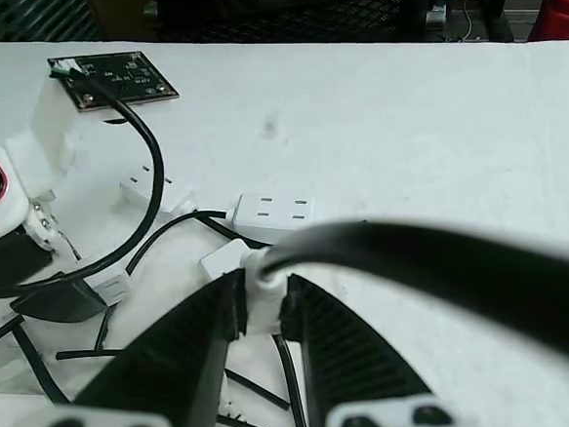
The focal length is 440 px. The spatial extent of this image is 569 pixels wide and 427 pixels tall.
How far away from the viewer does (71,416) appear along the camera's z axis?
0.075 meters

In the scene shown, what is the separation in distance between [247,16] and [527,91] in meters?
0.527

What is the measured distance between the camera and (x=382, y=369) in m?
0.094

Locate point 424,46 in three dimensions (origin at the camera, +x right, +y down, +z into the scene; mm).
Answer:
(126, -152, 407)

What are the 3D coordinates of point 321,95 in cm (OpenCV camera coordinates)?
(3.1, -9.9, 37.0)

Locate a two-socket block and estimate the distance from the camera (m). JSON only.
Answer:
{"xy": [273, 211], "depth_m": 0.274}

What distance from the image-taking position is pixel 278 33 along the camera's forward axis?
0.752 meters

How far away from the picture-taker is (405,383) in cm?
9.0

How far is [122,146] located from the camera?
356mm

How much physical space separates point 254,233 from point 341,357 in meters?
0.180

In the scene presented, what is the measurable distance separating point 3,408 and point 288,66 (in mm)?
330

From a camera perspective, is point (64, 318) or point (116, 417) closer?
point (116, 417)

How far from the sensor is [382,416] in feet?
0.257

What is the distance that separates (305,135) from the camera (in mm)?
340

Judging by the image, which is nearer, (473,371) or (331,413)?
(331,413)

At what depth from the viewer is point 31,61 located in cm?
46.9

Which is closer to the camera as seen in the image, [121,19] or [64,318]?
[64,318]

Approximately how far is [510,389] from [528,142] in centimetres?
17.6

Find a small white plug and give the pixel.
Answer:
(264, 290)
